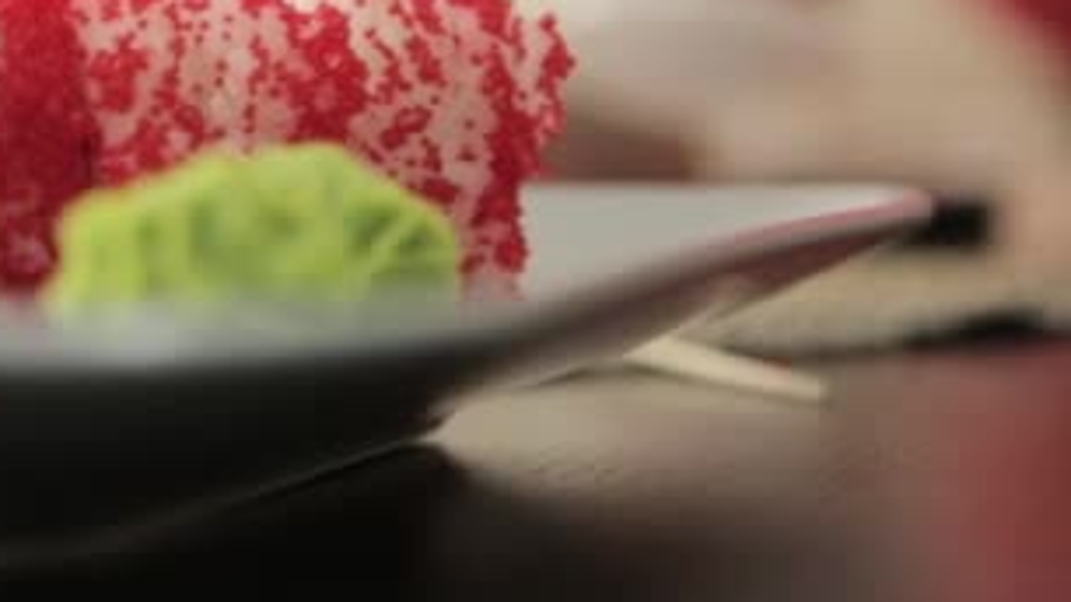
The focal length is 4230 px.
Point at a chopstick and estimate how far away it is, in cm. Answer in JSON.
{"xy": [726, 369], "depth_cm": 54.6}
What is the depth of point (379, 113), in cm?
45.1
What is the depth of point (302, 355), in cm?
35.0
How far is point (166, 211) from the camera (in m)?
0.385
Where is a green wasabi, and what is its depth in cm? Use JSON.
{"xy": [253, 236], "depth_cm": 38.9}
